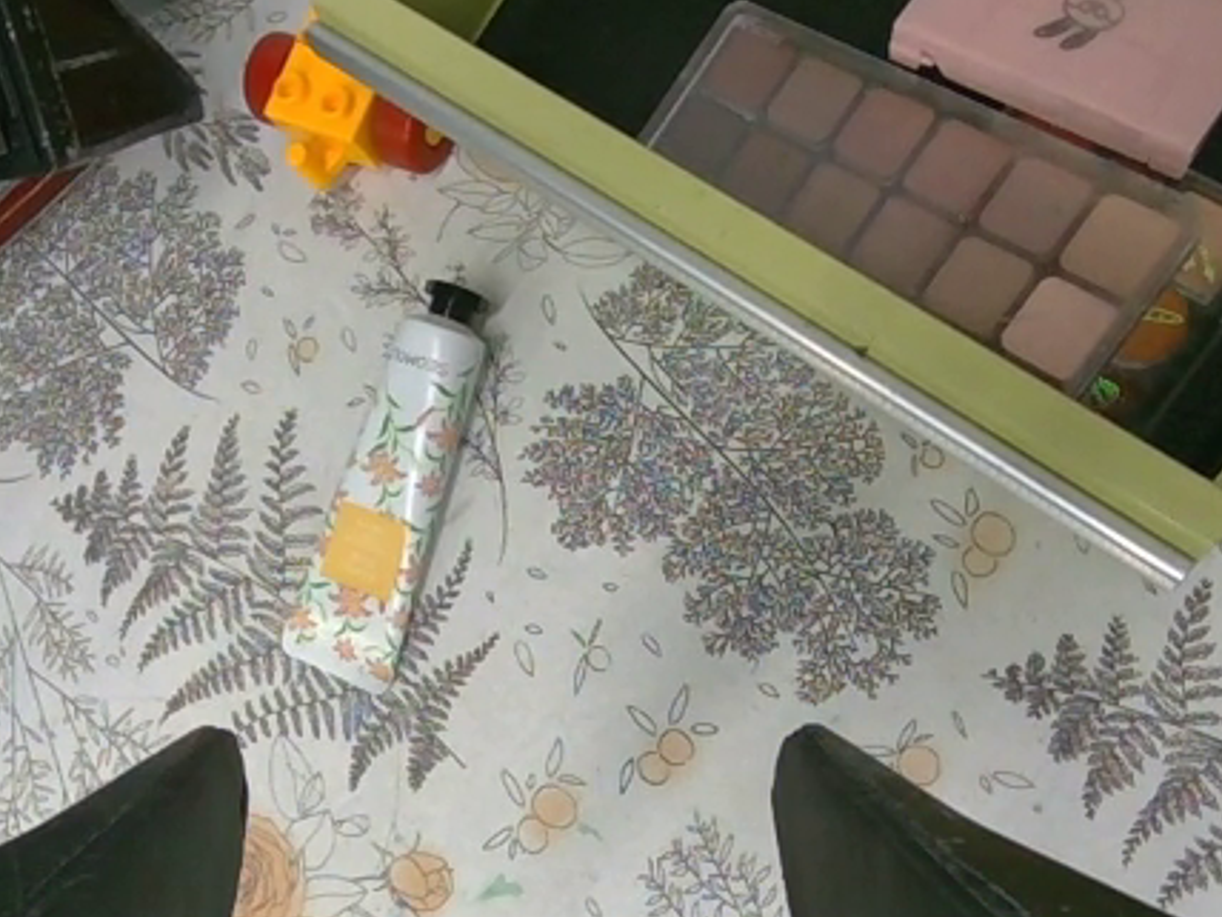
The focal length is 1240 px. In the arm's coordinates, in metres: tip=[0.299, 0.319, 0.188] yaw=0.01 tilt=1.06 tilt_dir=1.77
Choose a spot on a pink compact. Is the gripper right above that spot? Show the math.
Pink compact: at (1094, 15)
Spot straight below the gripper: (744, 773)
Error right in the picture ≈ 0.092 m
Error up in the picture ≈ 0.166 m
Picture right, in the arm's axes = (cos(yaw), sin(yaw)) = (cos(0.01), sin(0.01)) = (1.000, 0.010)
Picture up, in the arm's axes = (-sin(yaw), cos(yaw)) = (-0.010, 1.000)
Move = error right × picture right + error up × picture up = 0.092 × (1.000, 0.010) + 0.166 × (-0.010, 1.000) = (0.090, 0.167) m
Target = tip + move = (0.299, 0.319) + (0.090, 0.167) = (0.389, 0.486) m
Distance to move = √(0.090² + 0.167²) = 0.190 m
Lined up (within 0.02 m)? 0.190 ≥ 0.02, so no
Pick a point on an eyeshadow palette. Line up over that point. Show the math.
Eyeshadow palette: at (986, 218)
Spot straight below the gripper: (744, 773)
Error right in the picture ≈ 0.065 m
Error up in the picture ≈ 0.123 m
Picture right, in the arm's axes = (cos(yaw), sin(yaw)) = (cos(0.01), sin(0.01)) = (1.000, 0.010)
Picture up, in the arm's axes = (-sin(yaw), cos(yaw)) = (-0.010, 1.000)
Move = error right × picture right + error up × picture up = 0.065 × (1.000, 0.010) + 0.123 × (-0.010, 1.000) = (0.064, 0.124) m
Target = tip + move = (0.299, 0.319) + (0.064, 0.124) = (0.363, 0.443) m
Distance to move = √(0.064² + 0.124²) = 0.140 m
Lined up to begin with (within 0.02 m)? 0.140 ≥ 0.02, so no
